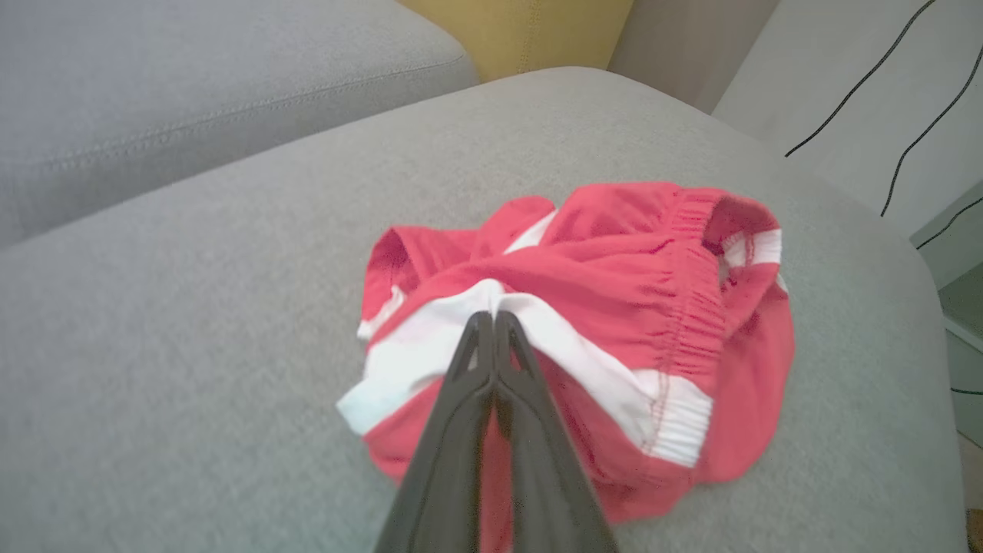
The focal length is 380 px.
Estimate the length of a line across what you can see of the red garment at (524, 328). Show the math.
Actual size ≈ 18.6 cm
Opposite edges: (364, 298), (785, 379)
Apparent size = sqrt((785 - 364)^2 + (379 - 298)^2) = 429 px
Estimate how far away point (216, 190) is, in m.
0.199
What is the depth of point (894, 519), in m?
0.173
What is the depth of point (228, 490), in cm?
11.2
